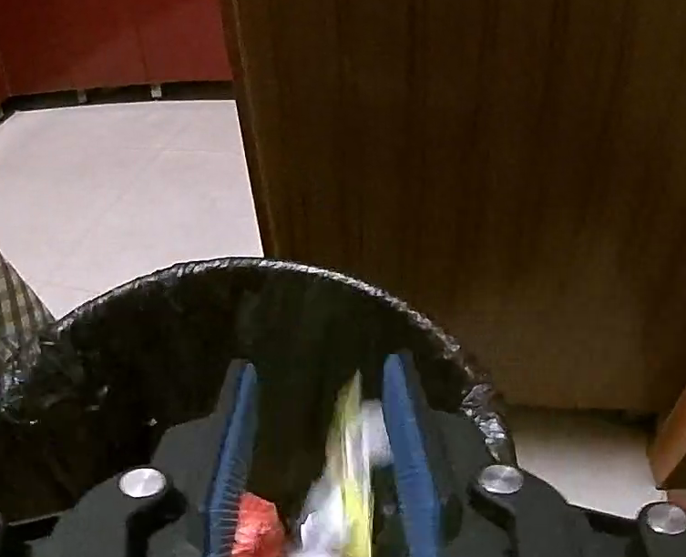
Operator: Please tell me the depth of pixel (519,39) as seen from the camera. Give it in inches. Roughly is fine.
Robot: Depth: 16 inches.
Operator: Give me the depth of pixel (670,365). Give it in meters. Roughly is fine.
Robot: 0.62 meters.
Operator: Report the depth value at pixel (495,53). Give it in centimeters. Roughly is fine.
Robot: 42 centimeters or so.
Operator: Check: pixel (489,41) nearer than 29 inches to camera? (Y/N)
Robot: Y
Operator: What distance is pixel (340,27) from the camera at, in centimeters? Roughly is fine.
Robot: Somewhere near 43 centimeters.
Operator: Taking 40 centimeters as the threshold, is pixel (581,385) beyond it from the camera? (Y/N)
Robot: Y
